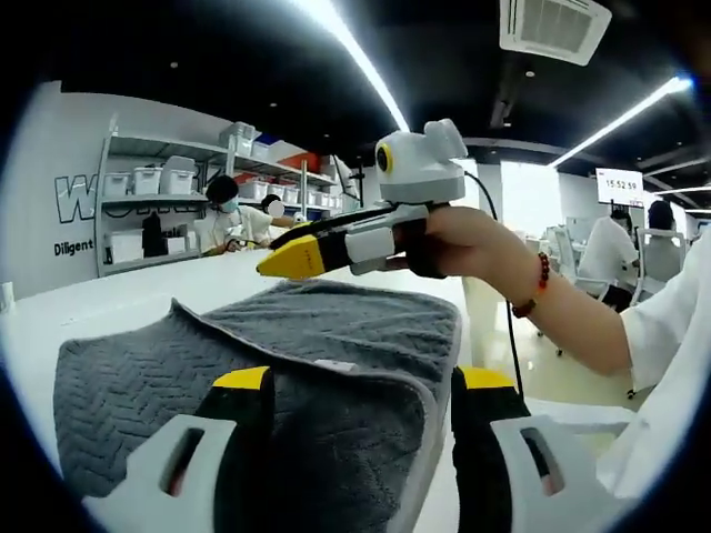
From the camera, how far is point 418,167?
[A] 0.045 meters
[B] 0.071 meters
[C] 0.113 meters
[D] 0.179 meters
D

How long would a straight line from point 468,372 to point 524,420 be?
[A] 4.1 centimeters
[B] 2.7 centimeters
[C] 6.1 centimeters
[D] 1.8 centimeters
A

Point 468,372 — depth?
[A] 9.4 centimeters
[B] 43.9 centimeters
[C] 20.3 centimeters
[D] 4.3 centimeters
A

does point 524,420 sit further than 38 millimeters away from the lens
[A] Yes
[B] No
A

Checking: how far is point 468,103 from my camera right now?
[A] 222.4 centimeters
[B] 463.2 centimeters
A

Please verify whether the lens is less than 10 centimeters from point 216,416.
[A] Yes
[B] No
A

